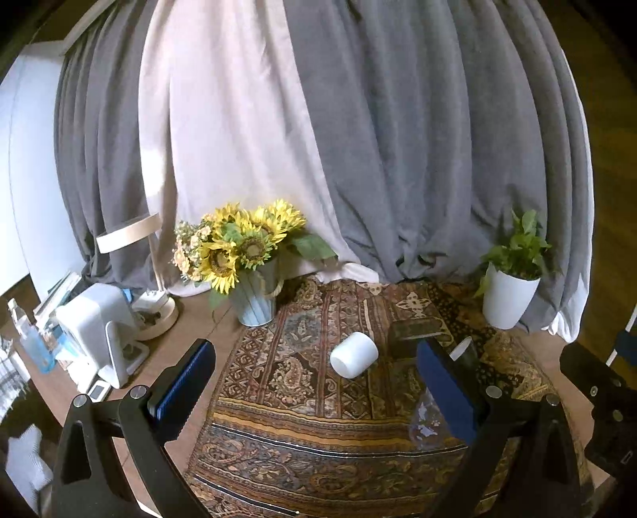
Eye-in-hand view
Q: Which is farther away in this picture, point column 193, row 197 or point column 499, row 165?
A: Point column 193, row 197 is the more distant one.
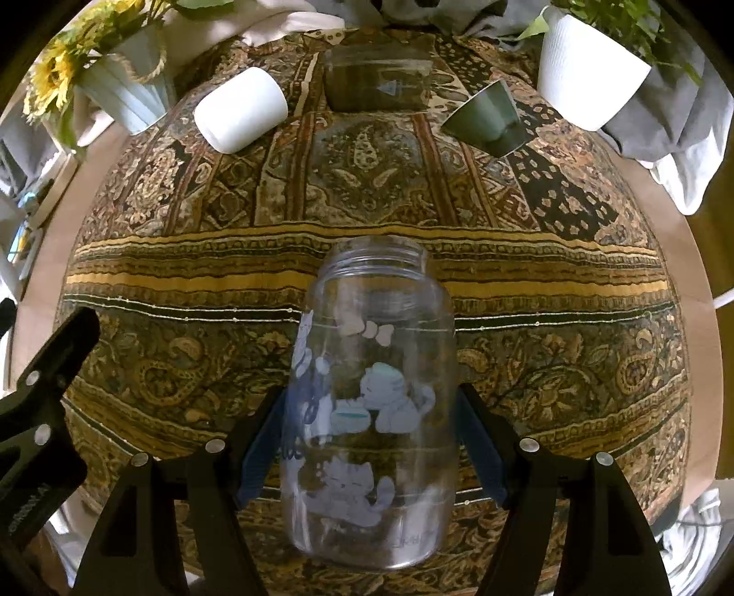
Q: Which is farther away in this picture, point column 342, row 222 or point column 352, row 116?
A: Point column 352, row 116 is the more distant one.
